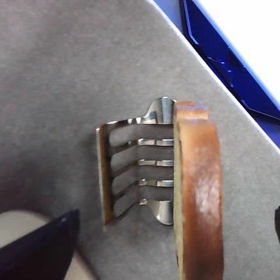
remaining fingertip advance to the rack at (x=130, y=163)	14.7 cm.
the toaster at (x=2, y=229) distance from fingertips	18.6 cm.
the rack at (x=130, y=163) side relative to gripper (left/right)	Left.
